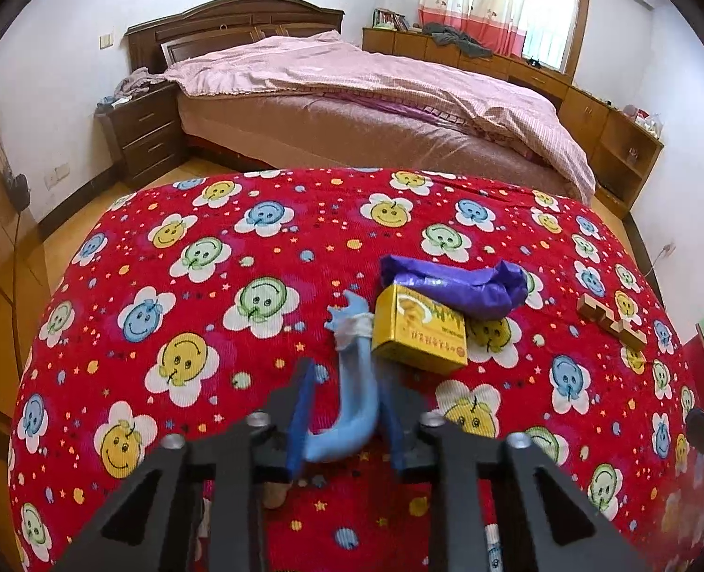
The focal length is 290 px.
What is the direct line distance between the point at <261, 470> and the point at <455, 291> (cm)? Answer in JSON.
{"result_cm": 10.5}

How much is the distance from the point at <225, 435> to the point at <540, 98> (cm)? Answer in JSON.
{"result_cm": 212.2}

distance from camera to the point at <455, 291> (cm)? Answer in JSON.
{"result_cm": 12.5}

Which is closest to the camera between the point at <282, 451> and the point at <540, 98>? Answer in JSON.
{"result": "point at <282, 451>"}

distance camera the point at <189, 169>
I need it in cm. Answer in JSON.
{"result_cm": 132.7}

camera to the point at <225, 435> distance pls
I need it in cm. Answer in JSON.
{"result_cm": 7.0}

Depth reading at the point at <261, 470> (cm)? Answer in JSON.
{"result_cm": 6.4}

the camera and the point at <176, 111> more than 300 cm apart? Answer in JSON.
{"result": false}

